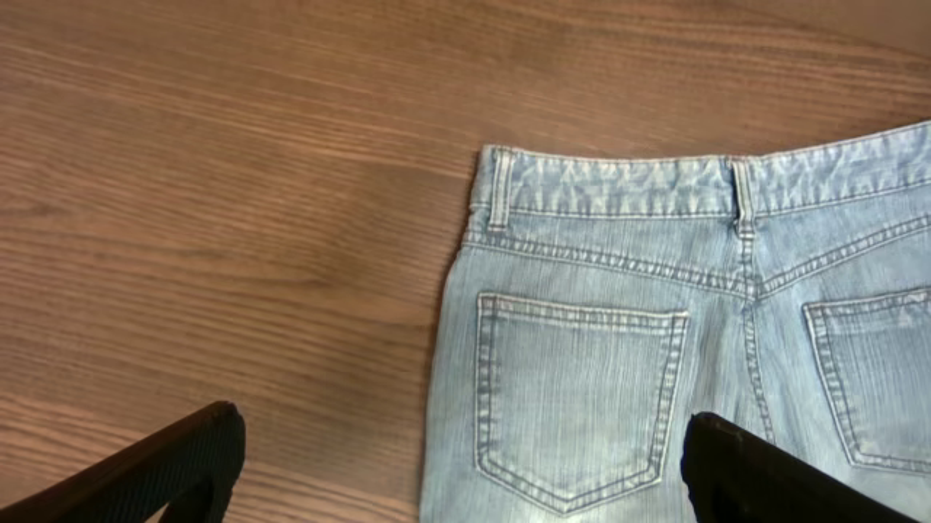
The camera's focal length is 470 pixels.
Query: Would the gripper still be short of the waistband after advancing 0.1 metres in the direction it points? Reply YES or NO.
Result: YES.
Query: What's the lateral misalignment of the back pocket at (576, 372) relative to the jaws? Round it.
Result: Right: 0.07 metres.
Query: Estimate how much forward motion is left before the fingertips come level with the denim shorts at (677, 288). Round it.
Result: 0.20 metres.
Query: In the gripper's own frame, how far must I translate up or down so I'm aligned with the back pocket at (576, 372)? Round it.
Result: Down: 0.13 metres.
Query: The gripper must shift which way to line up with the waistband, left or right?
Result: Right.
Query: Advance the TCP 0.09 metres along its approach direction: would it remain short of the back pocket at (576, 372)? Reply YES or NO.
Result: YES.
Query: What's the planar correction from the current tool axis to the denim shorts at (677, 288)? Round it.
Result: Right: 0.14 metres, down: 0.08 metres.
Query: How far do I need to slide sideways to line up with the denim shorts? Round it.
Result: Right: 0.14 metres.
